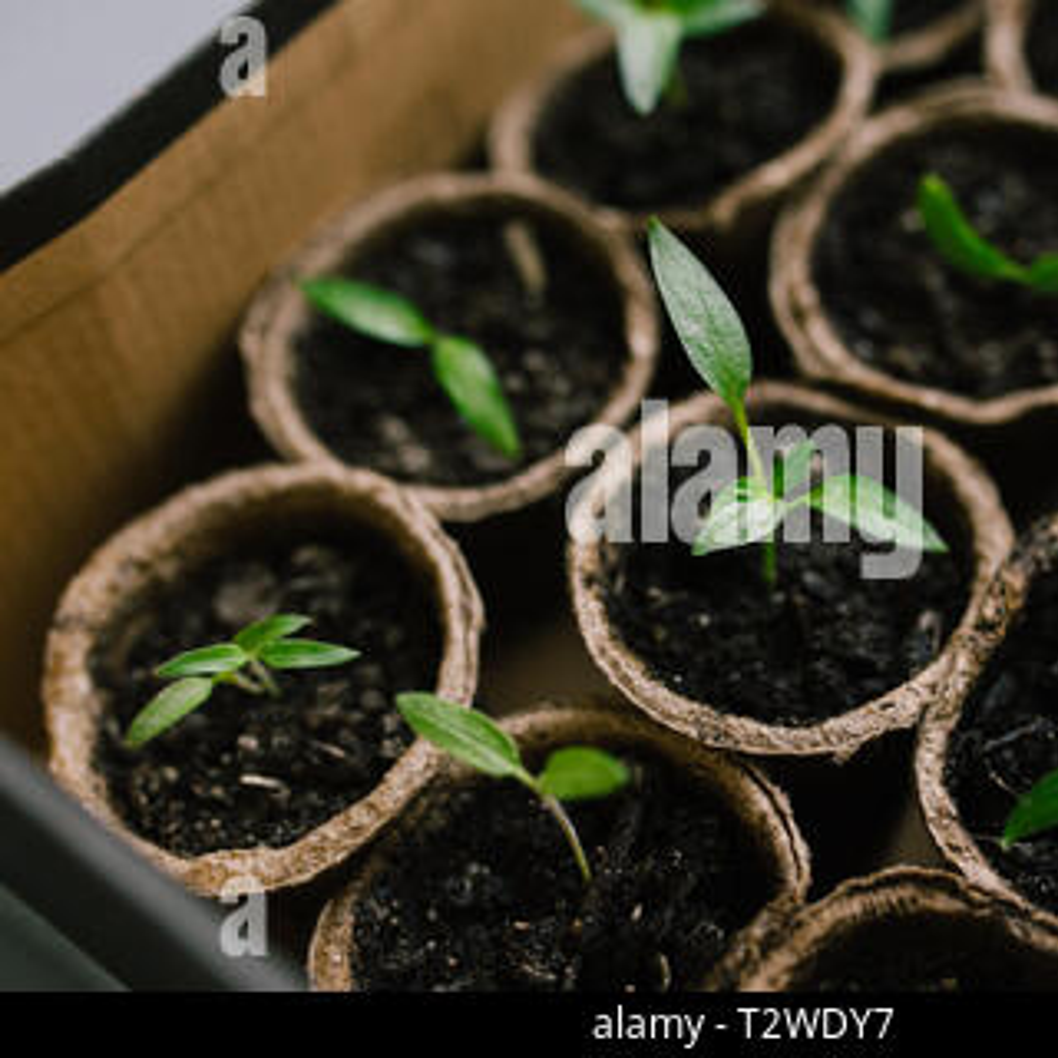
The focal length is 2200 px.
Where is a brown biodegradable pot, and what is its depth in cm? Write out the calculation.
Location: (603, 732)
Edge pixels: (325, 910), (788, 805)
Size in the image = sqrt((788 - 325)^2 + (910 - 805)^2) = 475 px
Physical size ≈ 7.9 cm
Distance = focal length * physical size / size in the image = 2200 * 7.9 / 475 = 36.6 cm
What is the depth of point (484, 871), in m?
0.37
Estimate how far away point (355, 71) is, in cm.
43.3
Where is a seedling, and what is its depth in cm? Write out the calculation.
Location: (795, 464)
Edge pixels: (652, 219), (900, 547)
Size in the image = sqrt((900 - 652)^2 + (547 - 219)^2) = 411 px
Physical size ≈ 6.7 cm
Distance = focal length * physical size / size in the image = 2200 * 6.7 / 411 = 35.9 cm
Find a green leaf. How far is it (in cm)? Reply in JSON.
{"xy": [1000, 262], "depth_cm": 40.8}
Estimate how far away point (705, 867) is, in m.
0.37
